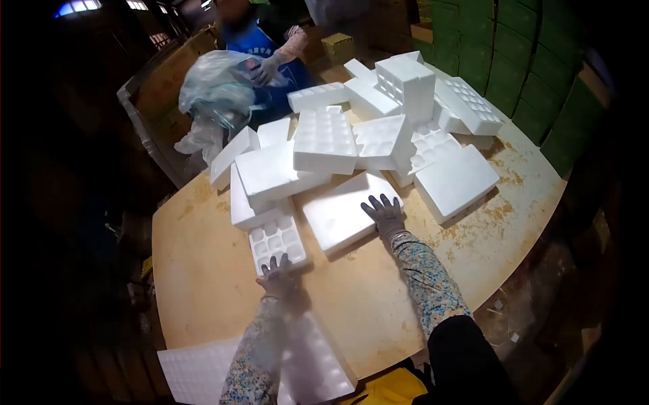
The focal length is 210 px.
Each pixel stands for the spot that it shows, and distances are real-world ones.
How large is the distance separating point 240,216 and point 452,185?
73.0 centimetres

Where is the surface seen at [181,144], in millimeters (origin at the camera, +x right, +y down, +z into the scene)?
(-788, -299, 985)

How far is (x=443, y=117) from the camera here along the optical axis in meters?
0.66

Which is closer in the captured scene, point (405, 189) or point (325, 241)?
point (325, 241)

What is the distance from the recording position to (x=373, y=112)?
761mm

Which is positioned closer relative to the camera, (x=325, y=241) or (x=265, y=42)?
(x=325, y=241)

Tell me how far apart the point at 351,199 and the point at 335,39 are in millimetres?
2235

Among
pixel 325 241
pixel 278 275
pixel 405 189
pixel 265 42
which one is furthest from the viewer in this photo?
pixel 265 42

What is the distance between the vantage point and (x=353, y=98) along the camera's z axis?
831mm

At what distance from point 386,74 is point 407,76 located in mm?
94

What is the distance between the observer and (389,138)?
59.3 centimetres

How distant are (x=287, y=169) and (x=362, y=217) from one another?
0.893ft

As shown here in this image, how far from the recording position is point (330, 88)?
0.92 m

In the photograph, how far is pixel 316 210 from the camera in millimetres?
689

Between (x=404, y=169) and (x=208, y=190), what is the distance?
0.95 meters

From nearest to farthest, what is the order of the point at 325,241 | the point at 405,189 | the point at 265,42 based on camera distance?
the point at 325,241, the point at 405,189, the point at 265,42

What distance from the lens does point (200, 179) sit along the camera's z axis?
1.09m

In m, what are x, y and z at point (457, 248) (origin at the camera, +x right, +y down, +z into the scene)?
(0.449, 0.168, 0.546)

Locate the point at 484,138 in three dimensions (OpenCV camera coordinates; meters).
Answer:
(0.733, -0.258, 0.671)

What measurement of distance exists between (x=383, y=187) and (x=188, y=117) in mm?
1334

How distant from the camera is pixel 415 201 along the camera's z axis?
2.192 feet

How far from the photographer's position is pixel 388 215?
1.857ft

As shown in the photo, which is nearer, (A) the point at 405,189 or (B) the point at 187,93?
(A) the point at 405,189
